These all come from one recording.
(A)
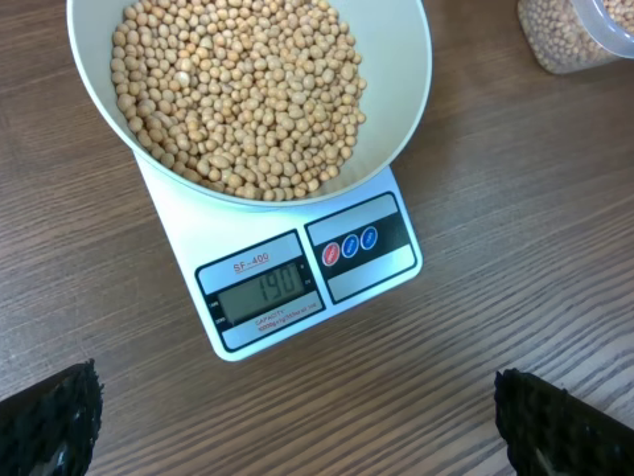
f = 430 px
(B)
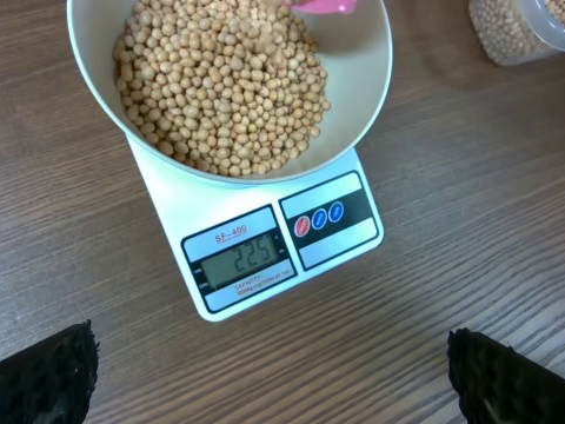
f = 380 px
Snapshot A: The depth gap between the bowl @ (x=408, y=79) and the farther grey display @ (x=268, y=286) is 1.5 in.
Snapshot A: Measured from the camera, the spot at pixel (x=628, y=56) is 12.1 in away.
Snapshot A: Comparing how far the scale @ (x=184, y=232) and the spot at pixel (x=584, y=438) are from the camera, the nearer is the spot at pixel (x=584, y=438).
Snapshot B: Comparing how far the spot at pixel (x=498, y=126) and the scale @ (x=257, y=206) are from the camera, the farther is the spot at pixel (x=498, y=126).
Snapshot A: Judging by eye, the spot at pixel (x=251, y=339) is 10.3 in from the camera.
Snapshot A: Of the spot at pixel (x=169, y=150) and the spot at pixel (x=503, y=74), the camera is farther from the spot at pixel (x=503, y=74).
